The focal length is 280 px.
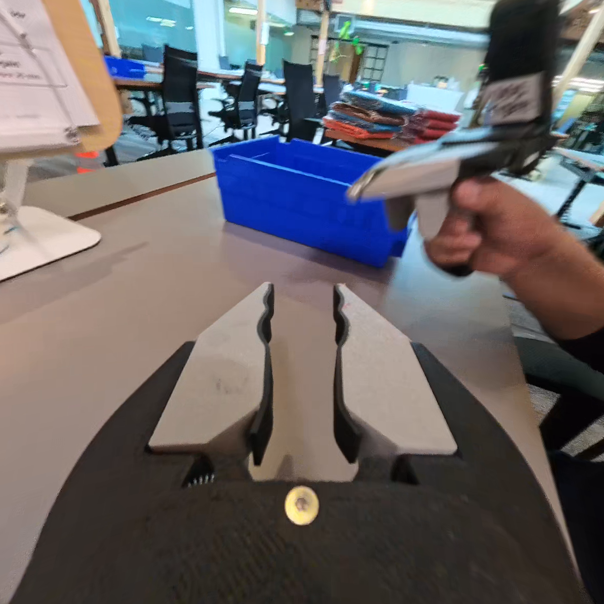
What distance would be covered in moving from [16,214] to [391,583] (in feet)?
1.67

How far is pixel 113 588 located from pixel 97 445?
31 millimetres

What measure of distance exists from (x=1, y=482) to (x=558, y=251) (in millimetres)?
436

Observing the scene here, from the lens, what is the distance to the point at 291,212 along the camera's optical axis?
0.40 metres

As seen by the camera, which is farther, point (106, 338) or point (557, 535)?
point (106, 338)

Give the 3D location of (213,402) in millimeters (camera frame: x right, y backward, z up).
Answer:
(-23, -73, -26)

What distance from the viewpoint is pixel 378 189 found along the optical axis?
0.18m

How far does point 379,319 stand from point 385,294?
0.843ft

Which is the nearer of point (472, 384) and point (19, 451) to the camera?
point (19, 451)

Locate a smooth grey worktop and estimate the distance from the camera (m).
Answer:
(174, 266), 0.341 m

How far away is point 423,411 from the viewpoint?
0.07m

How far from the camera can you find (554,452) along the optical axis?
0.37 meters

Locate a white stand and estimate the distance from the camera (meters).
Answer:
(27, 238), 0.343 meters

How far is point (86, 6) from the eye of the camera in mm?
4360

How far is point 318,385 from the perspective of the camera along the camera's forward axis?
0.23 m

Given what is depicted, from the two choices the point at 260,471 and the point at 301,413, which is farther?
the point at 301,413

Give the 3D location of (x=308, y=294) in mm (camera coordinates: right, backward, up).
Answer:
(9, -330, 9)

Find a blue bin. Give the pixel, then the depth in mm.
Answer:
[296,195], 377 mm

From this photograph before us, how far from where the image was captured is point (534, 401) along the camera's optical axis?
3.942ft

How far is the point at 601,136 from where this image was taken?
4.55 metres
